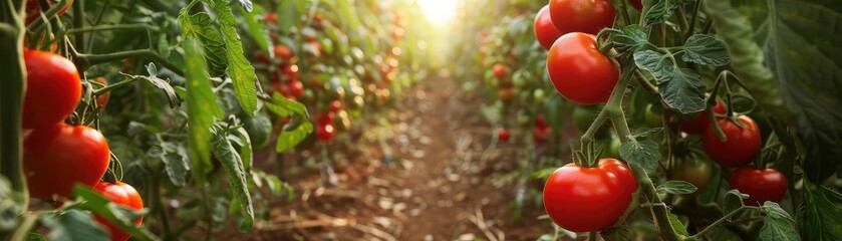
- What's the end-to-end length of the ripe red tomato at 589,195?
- 0.087 m
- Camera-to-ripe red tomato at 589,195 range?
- 0.719 m
